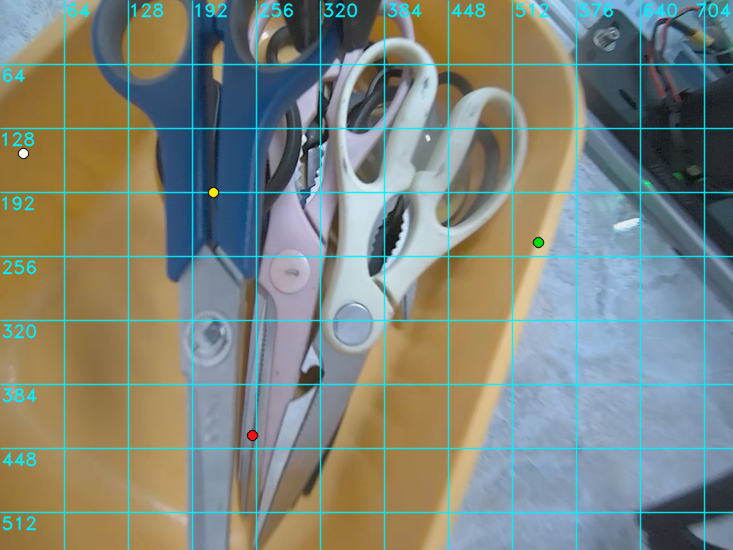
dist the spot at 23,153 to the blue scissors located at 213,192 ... 7.4 cm
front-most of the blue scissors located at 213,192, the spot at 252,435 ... the blue scissors located at 213,192
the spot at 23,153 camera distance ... 9.9 cm
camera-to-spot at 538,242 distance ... 12.8 cm
